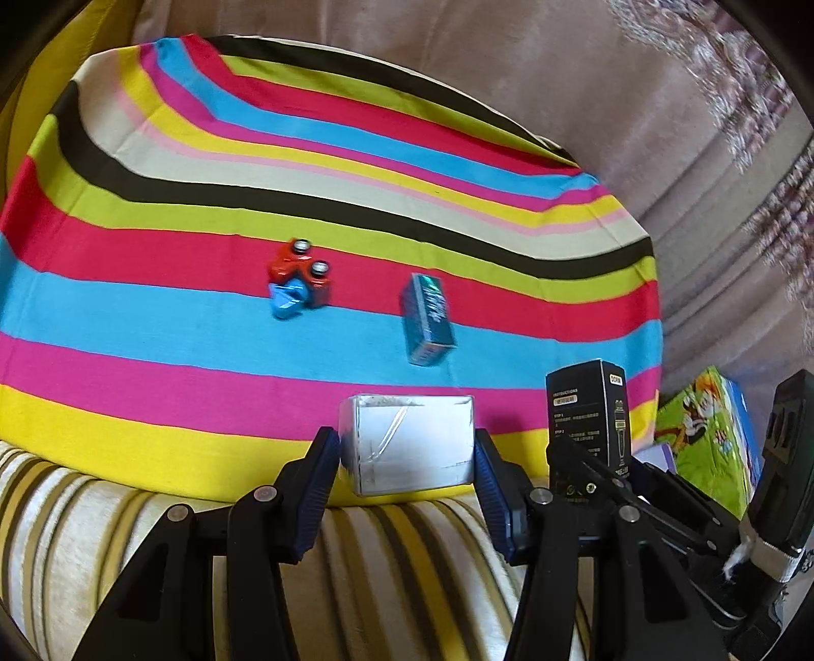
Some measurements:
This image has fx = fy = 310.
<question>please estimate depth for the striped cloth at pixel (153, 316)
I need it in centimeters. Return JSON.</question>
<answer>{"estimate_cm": 17.4}</answer>
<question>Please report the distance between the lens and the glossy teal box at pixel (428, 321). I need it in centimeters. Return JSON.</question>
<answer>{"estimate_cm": 23.1}</answer>
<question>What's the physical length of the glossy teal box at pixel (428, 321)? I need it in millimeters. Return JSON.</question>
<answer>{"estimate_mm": 76}</answer>
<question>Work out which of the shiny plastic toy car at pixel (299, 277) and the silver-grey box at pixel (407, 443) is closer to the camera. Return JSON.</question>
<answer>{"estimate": "silver-grey box"}</answer>
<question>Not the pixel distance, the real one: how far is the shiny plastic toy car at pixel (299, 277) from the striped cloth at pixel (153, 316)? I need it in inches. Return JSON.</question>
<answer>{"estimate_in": 4.6}</answer>
